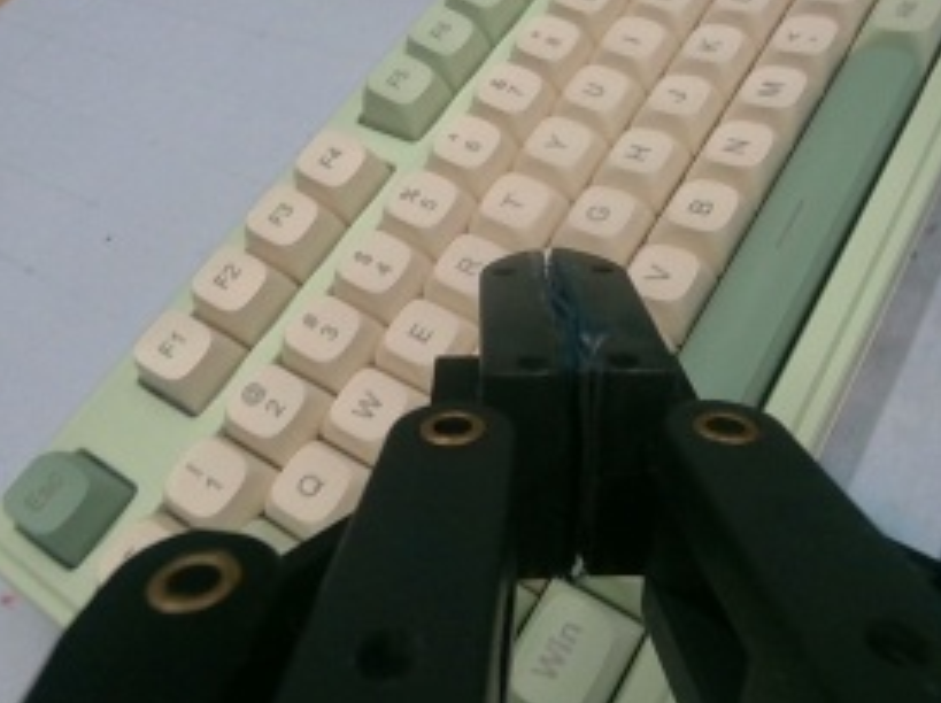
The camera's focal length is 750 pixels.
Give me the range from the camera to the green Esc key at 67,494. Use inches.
Approximately 5.8 in.
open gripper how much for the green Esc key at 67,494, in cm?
I'd estimate 2.0 cm.
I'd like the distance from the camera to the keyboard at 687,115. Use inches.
6.7 in from the camera.
